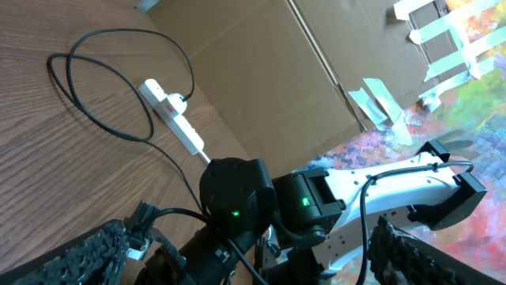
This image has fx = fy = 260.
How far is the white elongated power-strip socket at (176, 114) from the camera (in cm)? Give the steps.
Physical size ~ 20.5 cm
Endpoints: (148, 79), (203, 147)
Size in pixels = sqrt((203 - 148)**2 + (147 - 79)**2) = 87 px
Depth = focal length * physical size / size in pixels = 260 * 20.5 / 87 = 61.3 cm
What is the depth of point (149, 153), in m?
0.49
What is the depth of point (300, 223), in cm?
27.4
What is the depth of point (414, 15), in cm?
85.5
